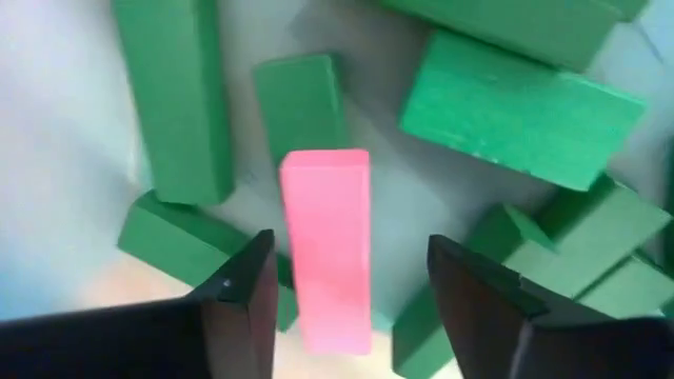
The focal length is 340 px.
If the pink block seen at (323,174) and the straighter green block seen at (600,221) got mixed up and traded places, where would the straighter green block seen at (600,221) sit relative to the pink block seen at (323,174) afterward, right or left?
Left.
To tow the pink block seen at (323,174) over to the straighter green block seen at (600,221), which way should the robot drag it, right or left?
Right.
